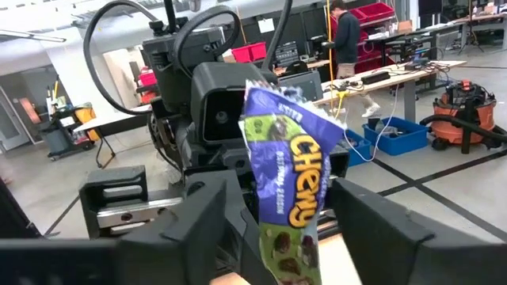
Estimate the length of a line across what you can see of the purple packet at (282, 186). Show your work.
Actual size ≈ 6.9 cm
Endpoints: (270, 269), (296, 102)
Apparent size = √((296 − 270)² + (269 − 102)²) = 169 px
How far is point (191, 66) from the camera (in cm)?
21.5
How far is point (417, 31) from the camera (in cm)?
392.7
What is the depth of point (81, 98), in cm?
520.4
